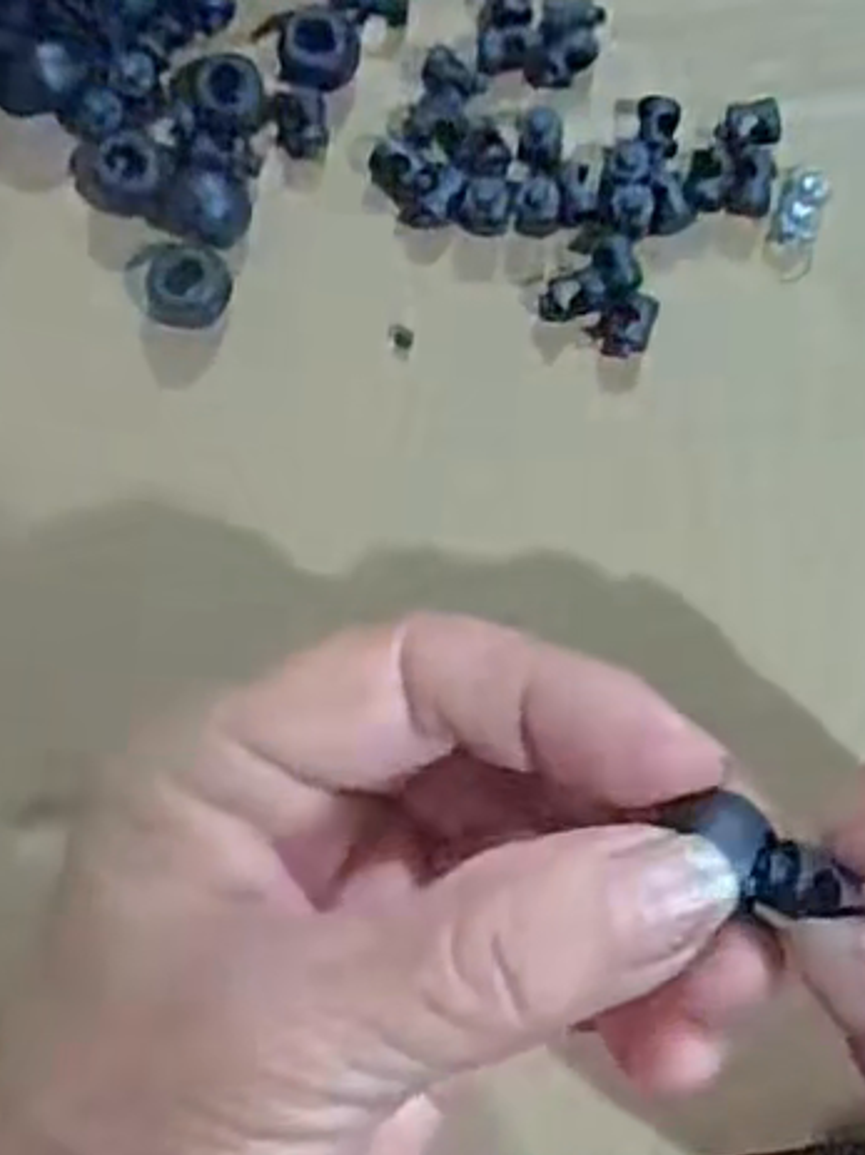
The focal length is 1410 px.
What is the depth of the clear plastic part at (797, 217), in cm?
28.1
